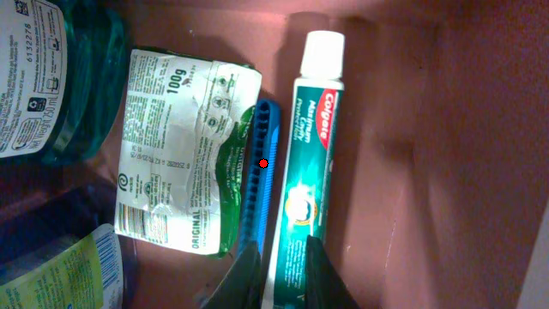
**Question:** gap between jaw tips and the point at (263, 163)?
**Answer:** 5.4 centimetres

